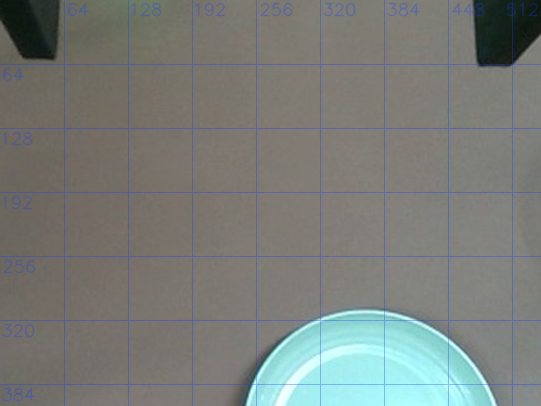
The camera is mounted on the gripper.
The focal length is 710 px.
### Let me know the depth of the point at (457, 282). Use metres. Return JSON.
{"estimate_m": 0.612}

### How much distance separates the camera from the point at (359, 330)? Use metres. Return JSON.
{"estimate_m": 0.574}

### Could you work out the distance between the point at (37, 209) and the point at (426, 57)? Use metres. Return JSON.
{"estimate_m": 0.393}

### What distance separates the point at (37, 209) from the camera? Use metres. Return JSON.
{"estimate_m": 0.623}

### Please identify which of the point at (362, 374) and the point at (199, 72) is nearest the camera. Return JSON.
{"estimate": "point at (362, 374)"}

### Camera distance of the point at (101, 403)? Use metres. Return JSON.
{"estimate_m": 0.553}

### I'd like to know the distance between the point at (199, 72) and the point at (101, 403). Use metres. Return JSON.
{"estimate_m": 0.323}

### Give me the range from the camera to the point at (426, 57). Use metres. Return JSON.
{"estimate_m": 0.709}

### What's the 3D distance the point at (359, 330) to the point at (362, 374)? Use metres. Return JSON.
{"estimate_m": 0.036}

